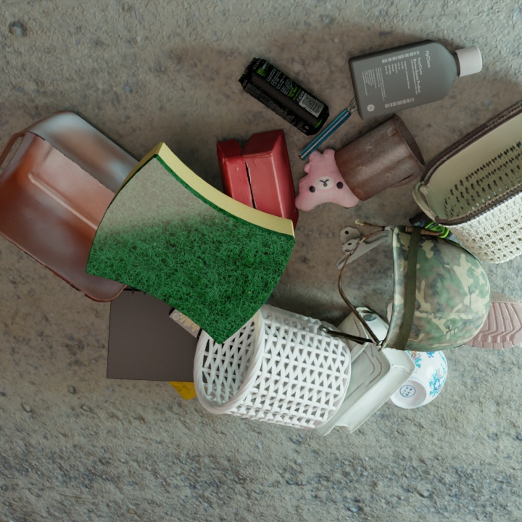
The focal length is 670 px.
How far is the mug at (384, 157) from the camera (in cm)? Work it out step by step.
Opposite edges: (346, 184), (416, 142)
Real span across the line of sight ≈ 12.1 cm
Span in pixels = √((416 − 346)² + (184 − 142)²) = 82 px
Distance = focal length × real span ÷ span in pixels = 670 × 12.1 ÷ 82 = 98.9 cm
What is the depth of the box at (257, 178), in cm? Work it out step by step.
Opposite edges: (277, 129), (294, 227)
Real span across the line of sight ≈ 15.0 cm
Span in pixels = √((294 − 277)² + (227 − 129)²) = 99 px
Distance = focal length × real span ÷ span in pixels = 670 × 15.0 ÷ 99 = 101.5 cm
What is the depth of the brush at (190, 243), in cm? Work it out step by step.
Opposite edges: (112, 199), (269, 296)
Real span across the line of sight ≈ 25.9 cm
Span in pixels = √((269 − 112)² + (296 − 199)²) = 185 px
Distance = focal length × real span ÷ span in pixels = 670 × 25.9 ÷ 185 = 93.8 cm
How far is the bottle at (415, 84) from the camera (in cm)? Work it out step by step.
Opposite edges: (353, 90), (482, 60)
Real span across the line of sight ≈ 18.4 cm
Span in pixels = √((482 − 353)² + (90 − 60)²) = 132 px
Distance = focal length × real span ÷ span in pixels = 670 × 18.4 ÷ 132 = 93.4 cm
